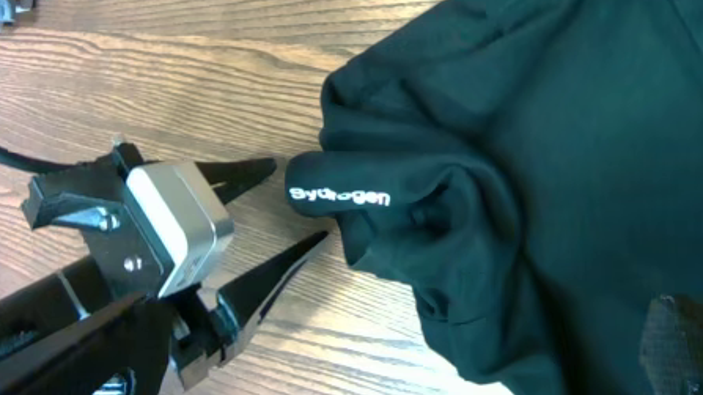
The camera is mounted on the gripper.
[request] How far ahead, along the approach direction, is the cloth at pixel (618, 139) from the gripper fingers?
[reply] Roughly 142 millimeters ahead of the tips.
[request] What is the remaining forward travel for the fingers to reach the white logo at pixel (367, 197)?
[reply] Still 143 millimeters.
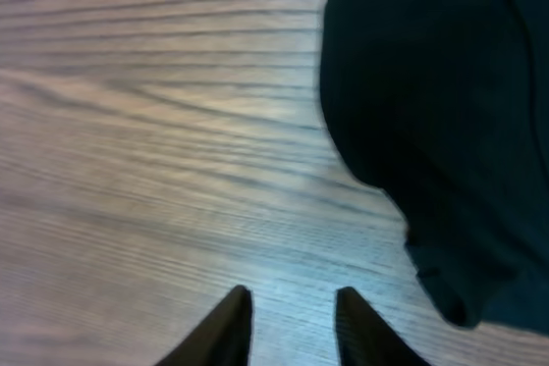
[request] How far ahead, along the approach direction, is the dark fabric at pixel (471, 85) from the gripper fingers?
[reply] Roughly 67 millimeters ahead of the tips.
